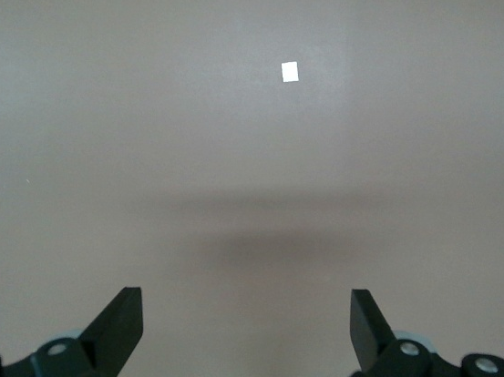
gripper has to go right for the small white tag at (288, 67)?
Yes.

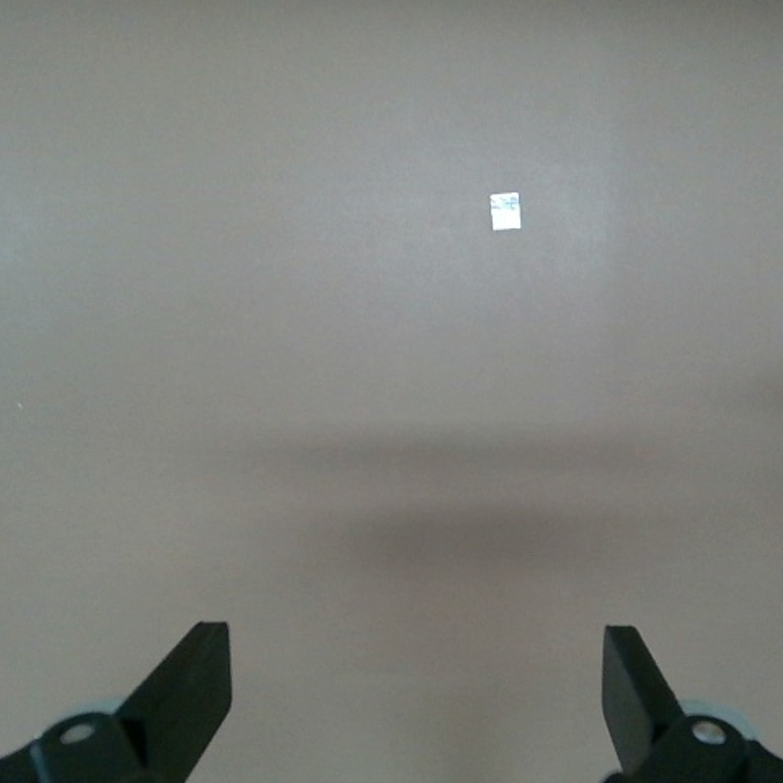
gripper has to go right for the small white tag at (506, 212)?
Yes.

